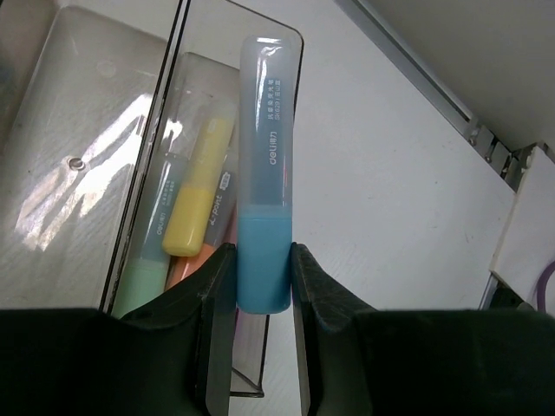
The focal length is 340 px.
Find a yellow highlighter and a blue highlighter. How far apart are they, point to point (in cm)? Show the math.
Yellow highlighter: at (184, 237), depth ≈ 19.5 cm
Blue highlighter: at (264, 197), depth ≈ 13.9 cm
Difference in the image plane ≈ 5.3 cm
Depth difference = 19.5 - 13.9 = 5.6 cm
Distance = √(difference in the image plane² + depth difference²) = √(5.3² + 5.6²) = 7.7 cm
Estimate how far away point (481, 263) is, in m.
0.338
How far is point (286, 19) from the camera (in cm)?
30.7
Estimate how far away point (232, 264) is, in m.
0.122
